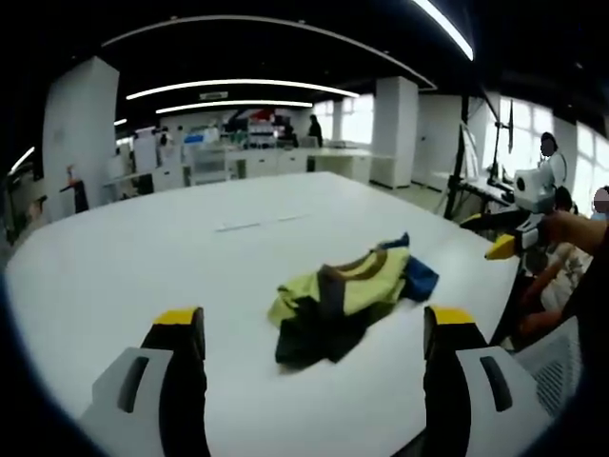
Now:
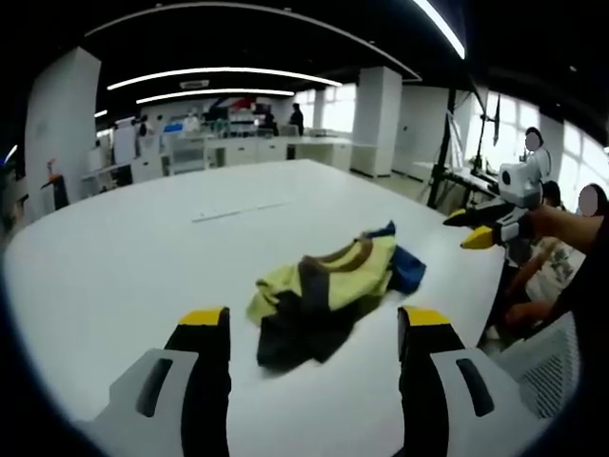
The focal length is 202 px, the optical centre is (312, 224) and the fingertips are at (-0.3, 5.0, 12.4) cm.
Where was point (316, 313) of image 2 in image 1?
[332, 317]
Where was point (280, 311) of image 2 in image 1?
[299, 315]
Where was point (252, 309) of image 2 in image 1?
[273, 313]
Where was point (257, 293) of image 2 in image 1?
[278, 298]
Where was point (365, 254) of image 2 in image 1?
[380, 264]
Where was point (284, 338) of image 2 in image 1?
[300, 339]
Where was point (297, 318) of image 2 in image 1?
[314, 322]
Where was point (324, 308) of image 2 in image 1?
[340, 313]
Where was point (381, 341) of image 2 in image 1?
[392, 344]
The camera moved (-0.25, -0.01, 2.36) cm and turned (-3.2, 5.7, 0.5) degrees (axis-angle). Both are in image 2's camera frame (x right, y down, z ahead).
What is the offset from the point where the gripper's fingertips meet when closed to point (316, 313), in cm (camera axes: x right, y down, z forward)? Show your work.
In image 1: (332, 317)
Lens distortion: too large to triangulate
Depth by eye ≈ 21.3 cm
Right of the camera ≈ 0.4 cm
Down from the camera ≈ 10.1 cm
From the fingertips = (right, down, depth) - fingertips = (0.4, 10.1, 21.3) - (-0.3, 5.0, 12.4) = (0.7, 5.1, 8.9) cm
Between the fingers? no
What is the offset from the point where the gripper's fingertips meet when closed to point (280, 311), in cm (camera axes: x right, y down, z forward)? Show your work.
In image 1: (299, 315)
Lens distortion: small
With the camera's turn undone = (299, 315) rotated by (3.2, -5.7, -0.5) degrees = (280, 303)
Parallax in y = 303 - 311 = -8 px, too small to triangulate
Depth by eye ≈ 22.5 cm
Right of the camera ≈ -3.9 cm
Down from the camera ≈ 10.5 cm
From the fingertips = (right, down, depth) - fingertips = (-3.9, 10.5, 22.5) - (-0.3, 5.0, 12.4) = (-3.6, 5.5, 10.1) cm
Between the fingers? no
